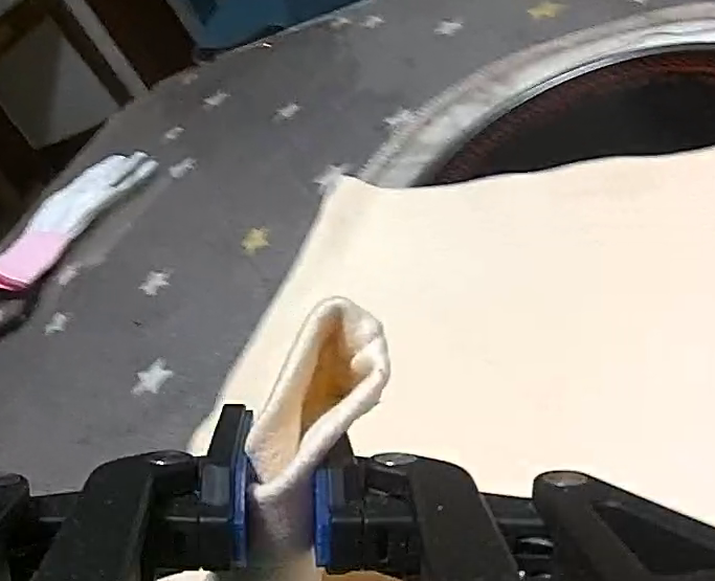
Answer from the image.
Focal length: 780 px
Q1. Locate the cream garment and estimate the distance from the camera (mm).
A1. (590, 305), 283 millimetres

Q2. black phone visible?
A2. No.

